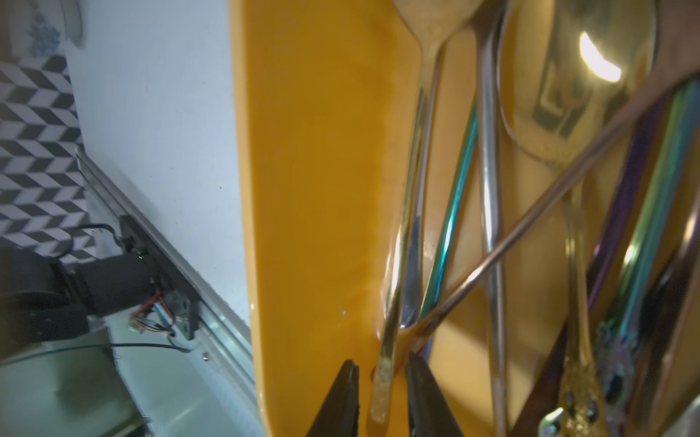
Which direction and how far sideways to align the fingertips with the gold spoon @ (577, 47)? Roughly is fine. It's 6 cm right.
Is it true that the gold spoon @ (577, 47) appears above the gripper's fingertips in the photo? Yes.
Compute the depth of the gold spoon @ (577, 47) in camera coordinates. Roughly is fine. Close to 7 cm.
